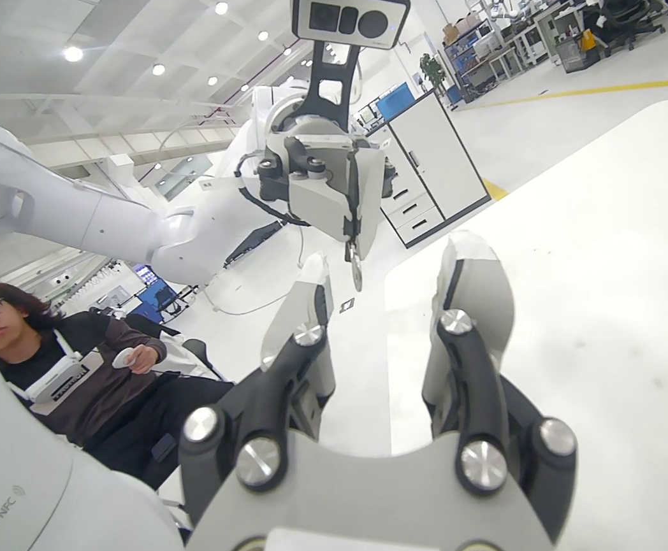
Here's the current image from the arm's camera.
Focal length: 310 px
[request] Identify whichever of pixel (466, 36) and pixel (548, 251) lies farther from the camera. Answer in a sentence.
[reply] Depth comparison of pixel (466, 36) and pixel (548, 251): the farther is pixel (466, 36).
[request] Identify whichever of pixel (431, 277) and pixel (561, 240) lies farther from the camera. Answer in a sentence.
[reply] Depth comparison of pixel (431, 277) and pixel (561, 240): the farther is pixel (431, 277).
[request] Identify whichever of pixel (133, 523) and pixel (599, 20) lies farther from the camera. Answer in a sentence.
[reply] Depth comparison of pixel (133, 523) and pixel (599, 20): the farther is pixel (599, 20).
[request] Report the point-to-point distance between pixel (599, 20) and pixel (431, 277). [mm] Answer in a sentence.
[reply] The actual distance between pixel (599, 20) and pixel (431, 277) is close to 4221 mm.
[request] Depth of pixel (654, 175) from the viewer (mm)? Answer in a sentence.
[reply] Measured from the camera, pixel (654, 175) is 323 mm away.
